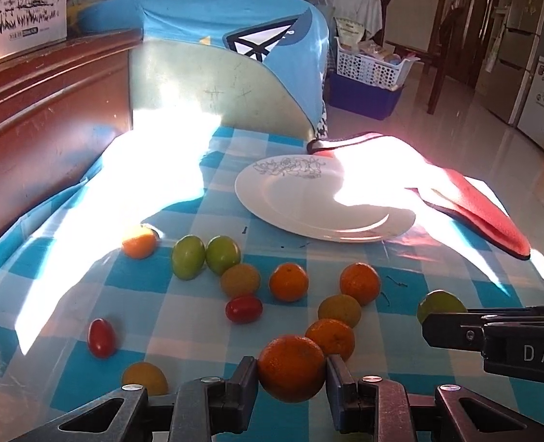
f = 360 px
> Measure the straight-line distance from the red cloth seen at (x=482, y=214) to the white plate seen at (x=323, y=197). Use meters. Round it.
about 0.20 m
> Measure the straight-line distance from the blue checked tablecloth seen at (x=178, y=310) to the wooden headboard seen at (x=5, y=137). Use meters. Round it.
about 0.25 m
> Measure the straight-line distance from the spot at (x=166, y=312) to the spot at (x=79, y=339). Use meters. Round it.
about 0.07 m
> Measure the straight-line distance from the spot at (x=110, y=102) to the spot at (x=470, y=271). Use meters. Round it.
about 0.53 m
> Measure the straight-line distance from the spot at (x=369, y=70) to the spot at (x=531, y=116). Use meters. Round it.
about 1.69 m
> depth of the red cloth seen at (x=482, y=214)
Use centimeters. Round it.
about 39 cm
